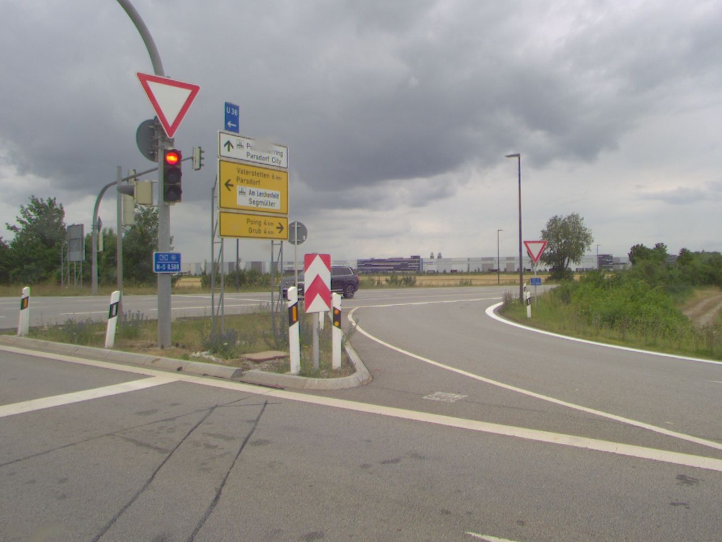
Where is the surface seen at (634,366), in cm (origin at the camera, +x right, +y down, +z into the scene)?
(453, 153, 895)

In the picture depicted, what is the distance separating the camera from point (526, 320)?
19.1 meters

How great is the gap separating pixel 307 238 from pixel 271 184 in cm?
515

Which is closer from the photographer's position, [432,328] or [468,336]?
[468,336]

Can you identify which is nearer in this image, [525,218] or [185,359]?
[185,359]

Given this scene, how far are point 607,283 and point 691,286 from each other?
50155mm

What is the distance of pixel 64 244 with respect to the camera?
1616 inches

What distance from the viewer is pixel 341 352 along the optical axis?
25.9 ft

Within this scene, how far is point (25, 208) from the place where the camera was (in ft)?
137

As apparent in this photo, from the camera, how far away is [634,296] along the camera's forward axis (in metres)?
21.8

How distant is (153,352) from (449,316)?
12.9 m

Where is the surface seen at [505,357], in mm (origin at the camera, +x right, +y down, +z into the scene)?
(2556, 1463, 9692)

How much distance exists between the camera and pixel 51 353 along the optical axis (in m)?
9.74

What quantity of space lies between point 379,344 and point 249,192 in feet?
15.6

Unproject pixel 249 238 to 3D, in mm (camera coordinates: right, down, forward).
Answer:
(-2572, -744, 13192)

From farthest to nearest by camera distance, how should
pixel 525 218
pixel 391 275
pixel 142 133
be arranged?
1. pixel 391 275
2. pixel 525 218
3. pixel 142 133

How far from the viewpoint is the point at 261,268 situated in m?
47.3

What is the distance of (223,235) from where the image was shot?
12.6 metres

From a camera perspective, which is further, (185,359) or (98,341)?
(98,341)

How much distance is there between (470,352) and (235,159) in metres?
6.79

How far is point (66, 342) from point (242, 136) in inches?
219

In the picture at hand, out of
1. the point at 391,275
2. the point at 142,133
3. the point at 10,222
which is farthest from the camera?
the point at 391,275

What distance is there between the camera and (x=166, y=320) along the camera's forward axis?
628 inches
